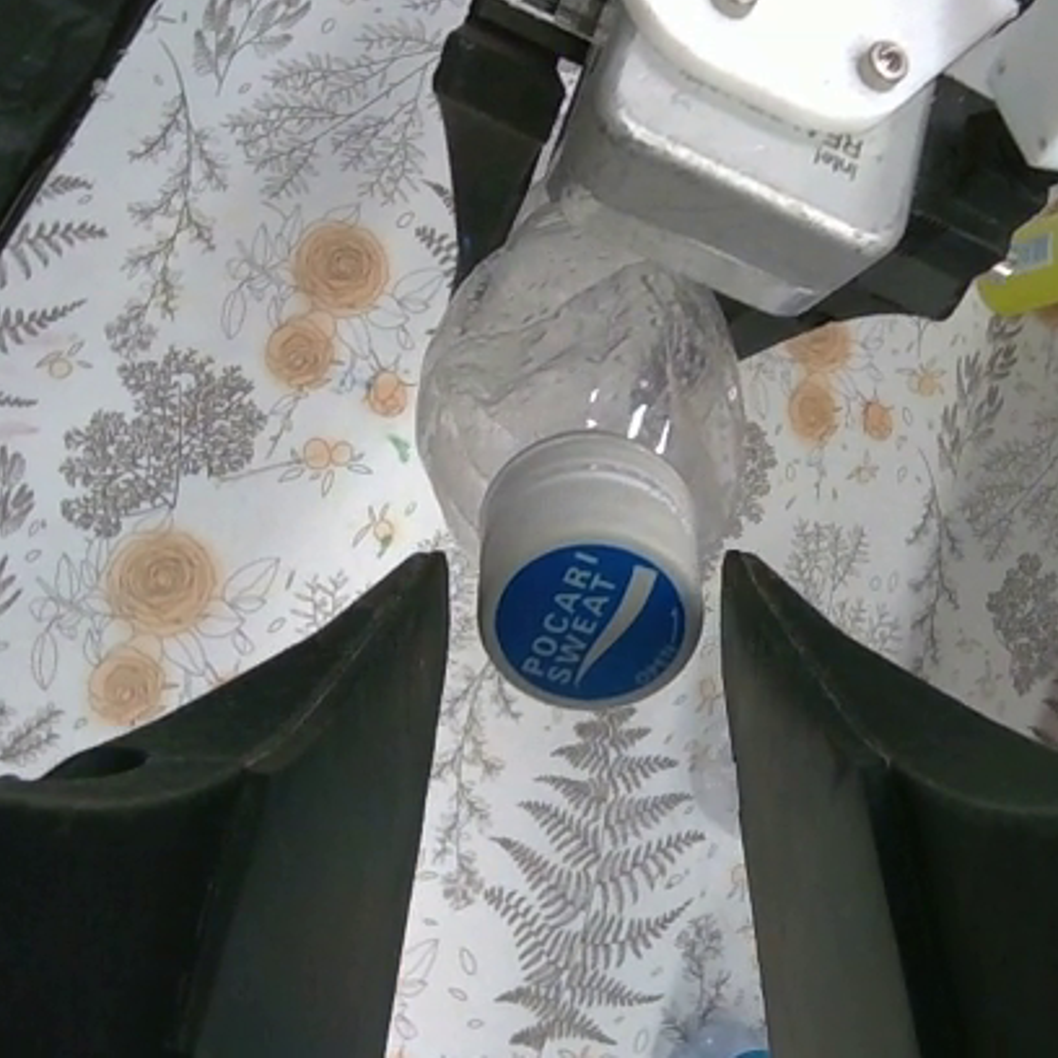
gripper opening for the label at column 587, row 623: 1 in
the label at column 587, row 623 z-depth: 5 in
